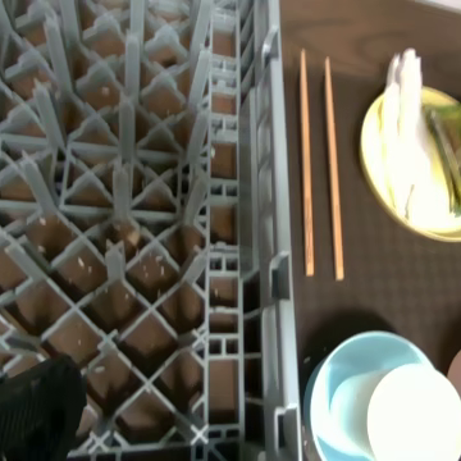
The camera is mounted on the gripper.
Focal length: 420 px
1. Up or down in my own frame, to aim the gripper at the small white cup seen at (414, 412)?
down
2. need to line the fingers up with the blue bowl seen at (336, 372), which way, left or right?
right
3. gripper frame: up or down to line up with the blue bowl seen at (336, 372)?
down
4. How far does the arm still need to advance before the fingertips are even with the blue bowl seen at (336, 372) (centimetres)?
roughly 17.3 cm
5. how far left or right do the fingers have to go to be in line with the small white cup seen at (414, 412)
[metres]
0.097 m right
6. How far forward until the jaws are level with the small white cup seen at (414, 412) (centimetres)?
roughly 13.0 cm
